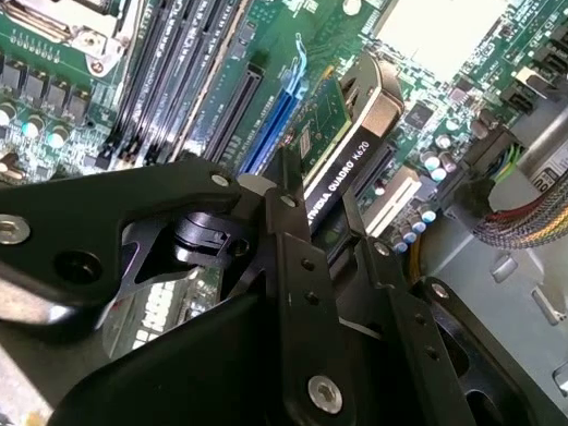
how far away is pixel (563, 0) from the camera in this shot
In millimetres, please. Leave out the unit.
193
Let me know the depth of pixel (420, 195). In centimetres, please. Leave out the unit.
25
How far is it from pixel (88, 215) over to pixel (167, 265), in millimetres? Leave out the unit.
30
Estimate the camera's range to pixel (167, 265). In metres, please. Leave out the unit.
0.10
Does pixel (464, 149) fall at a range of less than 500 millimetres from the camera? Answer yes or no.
Yes.
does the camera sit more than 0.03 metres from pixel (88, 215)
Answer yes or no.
Yes.
